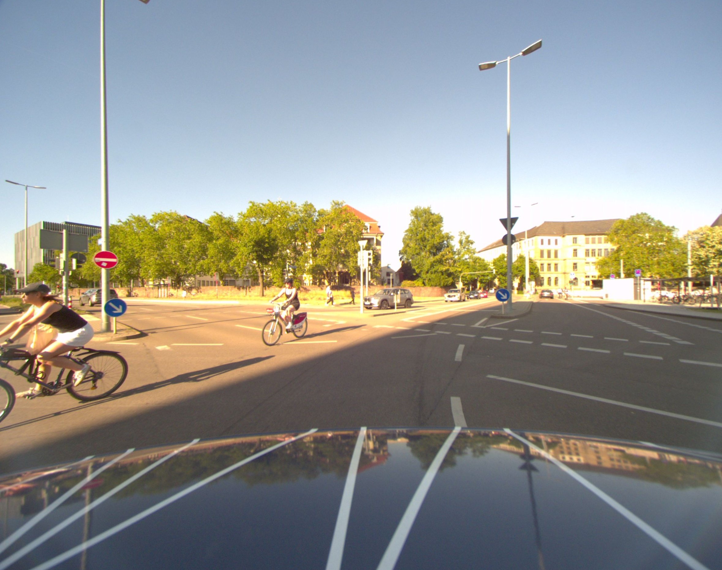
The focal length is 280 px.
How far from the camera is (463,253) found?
215ft

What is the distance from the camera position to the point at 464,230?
6482 cm

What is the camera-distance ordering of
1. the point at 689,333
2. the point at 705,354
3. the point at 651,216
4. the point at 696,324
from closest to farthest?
the point at 705,354, the point at 689,333, the point at 696,324, the point at 651,216

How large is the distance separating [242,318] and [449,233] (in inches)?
2415

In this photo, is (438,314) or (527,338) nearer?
(527,338)

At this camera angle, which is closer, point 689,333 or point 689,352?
point 689,352

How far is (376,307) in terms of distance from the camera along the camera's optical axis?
20.4 meters

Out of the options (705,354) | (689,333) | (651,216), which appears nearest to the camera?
(705,354)

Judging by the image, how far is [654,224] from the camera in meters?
67.6

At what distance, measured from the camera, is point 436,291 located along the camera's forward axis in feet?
200

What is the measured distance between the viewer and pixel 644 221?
68.1 metres

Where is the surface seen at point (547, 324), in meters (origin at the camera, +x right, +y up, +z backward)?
(7.64, -1.60, -11.28)

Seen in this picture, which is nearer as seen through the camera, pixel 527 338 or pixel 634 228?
pixel 527 338

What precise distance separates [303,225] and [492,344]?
1881 inches

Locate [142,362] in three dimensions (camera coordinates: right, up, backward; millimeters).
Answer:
(-4932, -1755, -6318)

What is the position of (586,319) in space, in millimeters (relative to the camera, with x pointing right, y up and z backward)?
(10602, -1624, -12910)

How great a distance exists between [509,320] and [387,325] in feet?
16.8

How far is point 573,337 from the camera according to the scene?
830 cm

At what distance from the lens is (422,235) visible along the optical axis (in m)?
66.3

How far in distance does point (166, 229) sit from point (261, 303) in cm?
4363

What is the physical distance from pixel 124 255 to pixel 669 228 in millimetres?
120495

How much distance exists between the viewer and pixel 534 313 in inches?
620

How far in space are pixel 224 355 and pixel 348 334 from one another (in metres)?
3.65
